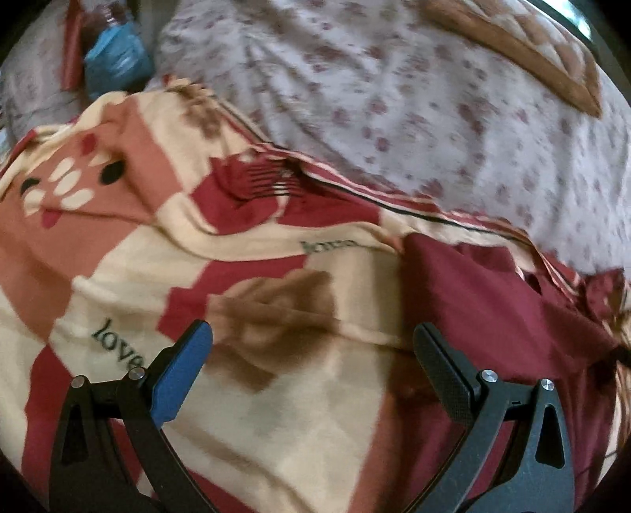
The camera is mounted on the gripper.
From where this photo was taken, how far away is the spot at (x=131, y=147)? Roughly is fine. -> 7in.
distance from camera to the spot at (x=253, y=328)? Roughly is fine. -> 7in.
For the spot at (x=116, y=251) and the spot at (x=317, y=90), which is farther from the camera? -> The spot at (x=317, y=90).
distance from camera to the spot at (x=291, y=296)? Roughly is fine. -> 7in.
Can you see whether the spot at (x=313, y=468) or the spot at (x=335, y=407) is farther from the camera? -> The spot at (x=335, y=407).
